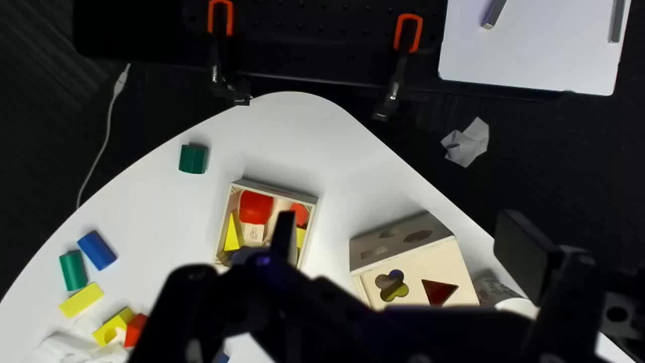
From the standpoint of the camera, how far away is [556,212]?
1.46 metres

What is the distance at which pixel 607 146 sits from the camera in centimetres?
140.7

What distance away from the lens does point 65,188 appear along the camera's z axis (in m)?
1.47

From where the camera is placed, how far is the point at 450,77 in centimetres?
50.5

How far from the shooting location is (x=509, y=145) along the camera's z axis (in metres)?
1.43

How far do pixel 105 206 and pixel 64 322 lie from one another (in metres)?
0.23

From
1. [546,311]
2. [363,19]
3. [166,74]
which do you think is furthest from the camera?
[166,74]

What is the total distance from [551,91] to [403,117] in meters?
0.94

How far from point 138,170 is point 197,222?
12.7cm

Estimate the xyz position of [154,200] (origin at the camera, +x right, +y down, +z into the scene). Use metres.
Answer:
(-0.282, 0.029, 0.613)

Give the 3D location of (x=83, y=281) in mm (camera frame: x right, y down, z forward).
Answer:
(-412, 168, 632)

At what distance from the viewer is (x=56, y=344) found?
0.65m

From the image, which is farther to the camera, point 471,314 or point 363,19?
point 363,19

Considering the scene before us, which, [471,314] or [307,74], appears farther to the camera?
[307,74]

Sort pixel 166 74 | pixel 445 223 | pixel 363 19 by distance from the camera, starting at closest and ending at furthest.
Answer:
1. pixel 363 19
2. pixel 445 223
3. pixel 166 74

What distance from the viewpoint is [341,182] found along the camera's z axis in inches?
23.85

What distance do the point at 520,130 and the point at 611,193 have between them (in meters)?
0.43

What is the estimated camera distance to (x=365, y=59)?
505mm

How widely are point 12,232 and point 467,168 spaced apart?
184.8 centimetres

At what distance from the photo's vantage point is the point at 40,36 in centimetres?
137.7

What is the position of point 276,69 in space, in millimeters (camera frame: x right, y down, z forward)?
(-67, -157, 513)

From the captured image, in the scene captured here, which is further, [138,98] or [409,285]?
[138,98]

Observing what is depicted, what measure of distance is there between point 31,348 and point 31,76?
1173 millimetres
